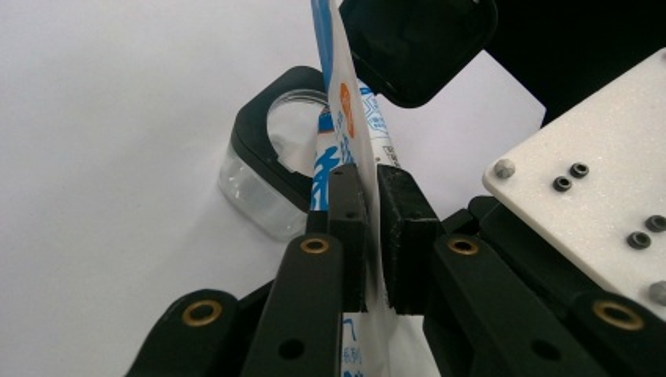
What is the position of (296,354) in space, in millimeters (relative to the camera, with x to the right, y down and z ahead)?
(-6, 26, 52)

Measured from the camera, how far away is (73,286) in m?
0.185

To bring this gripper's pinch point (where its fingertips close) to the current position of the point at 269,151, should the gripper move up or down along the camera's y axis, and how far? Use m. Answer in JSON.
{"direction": "up", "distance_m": 0.021}

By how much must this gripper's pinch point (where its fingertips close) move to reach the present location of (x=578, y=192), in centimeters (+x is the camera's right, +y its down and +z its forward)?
(7.5, -0.1, 0.6)

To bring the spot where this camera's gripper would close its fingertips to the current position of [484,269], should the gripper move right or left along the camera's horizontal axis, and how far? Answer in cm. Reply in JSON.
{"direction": "right", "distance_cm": 2.0}

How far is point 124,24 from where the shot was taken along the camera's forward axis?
0.256 metres

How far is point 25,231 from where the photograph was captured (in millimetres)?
186

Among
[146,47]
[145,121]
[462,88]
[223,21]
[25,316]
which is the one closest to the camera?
[25,316]

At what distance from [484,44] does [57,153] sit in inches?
9.94

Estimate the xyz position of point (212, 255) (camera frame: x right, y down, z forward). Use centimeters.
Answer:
(-7.8, 4.3, 22.0)

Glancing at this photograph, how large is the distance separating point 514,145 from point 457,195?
12.7 cm

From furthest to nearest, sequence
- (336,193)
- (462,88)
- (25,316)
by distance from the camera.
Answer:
(462,88) > (25,316) > (336,193)

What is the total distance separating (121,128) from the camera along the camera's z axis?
0.227 metres

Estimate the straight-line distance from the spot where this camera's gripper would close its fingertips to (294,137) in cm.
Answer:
8.9

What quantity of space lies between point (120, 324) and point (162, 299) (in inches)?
0.93

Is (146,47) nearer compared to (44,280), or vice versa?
(44,280)

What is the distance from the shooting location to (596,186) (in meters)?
0.117

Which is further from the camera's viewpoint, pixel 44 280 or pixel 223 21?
pixel 223 21

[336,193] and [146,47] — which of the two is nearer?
[336,193]

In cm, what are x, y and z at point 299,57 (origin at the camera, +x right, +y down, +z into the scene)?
(-3.1, -12.1, 31.4)

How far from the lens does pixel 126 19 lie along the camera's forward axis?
10.15 inches

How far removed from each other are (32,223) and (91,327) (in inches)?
2.64

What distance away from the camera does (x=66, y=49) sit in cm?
23.2

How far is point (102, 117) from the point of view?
224mm

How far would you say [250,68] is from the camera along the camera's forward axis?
11.31 inches

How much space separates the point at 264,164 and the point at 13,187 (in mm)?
148
